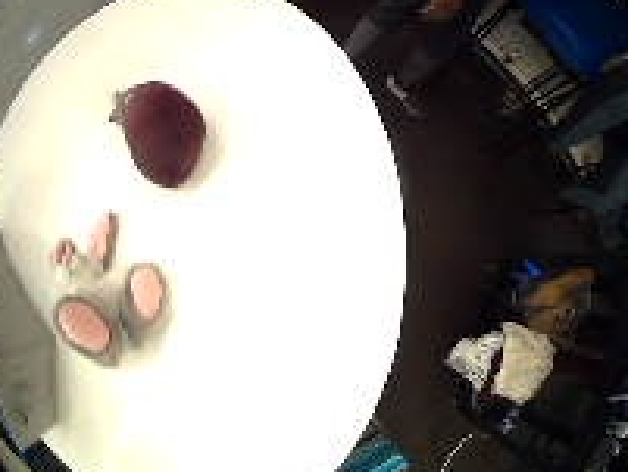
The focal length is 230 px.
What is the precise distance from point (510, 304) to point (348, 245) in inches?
40.88

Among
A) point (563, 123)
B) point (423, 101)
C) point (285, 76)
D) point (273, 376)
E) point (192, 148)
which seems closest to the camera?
point (192, 148)

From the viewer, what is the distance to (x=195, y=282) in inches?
9.72

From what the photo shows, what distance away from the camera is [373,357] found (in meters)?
0.250

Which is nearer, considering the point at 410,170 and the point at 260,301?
the point at 260,301

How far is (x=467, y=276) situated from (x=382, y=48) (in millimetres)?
1483

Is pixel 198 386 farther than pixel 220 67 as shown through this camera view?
No

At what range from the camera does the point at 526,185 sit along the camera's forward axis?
113.6cm

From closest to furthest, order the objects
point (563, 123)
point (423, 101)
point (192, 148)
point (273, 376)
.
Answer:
point (192, 148)
point (273, 376)
point (563, 123)
point (423, 101)

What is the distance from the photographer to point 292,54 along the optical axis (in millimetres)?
279

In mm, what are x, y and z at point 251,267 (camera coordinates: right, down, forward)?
(-68, 33, 252)

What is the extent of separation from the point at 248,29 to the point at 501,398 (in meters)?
1.514

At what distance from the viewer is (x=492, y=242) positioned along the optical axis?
1.070 m

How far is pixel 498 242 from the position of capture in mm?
1074

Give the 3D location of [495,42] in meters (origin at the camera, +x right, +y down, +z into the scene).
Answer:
(1.435, -1.660, 1.179)

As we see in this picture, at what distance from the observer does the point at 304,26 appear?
0.286m

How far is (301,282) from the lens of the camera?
0.254 meters

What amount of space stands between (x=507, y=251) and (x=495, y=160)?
578 mm

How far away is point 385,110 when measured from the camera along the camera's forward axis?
3.676 ft

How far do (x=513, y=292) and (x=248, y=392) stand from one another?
3.686 ft

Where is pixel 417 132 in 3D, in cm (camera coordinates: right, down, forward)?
(54.2, -56.3, 111.6)

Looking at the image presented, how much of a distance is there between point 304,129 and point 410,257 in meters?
0.928

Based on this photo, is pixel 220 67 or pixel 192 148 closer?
pixel 192 148
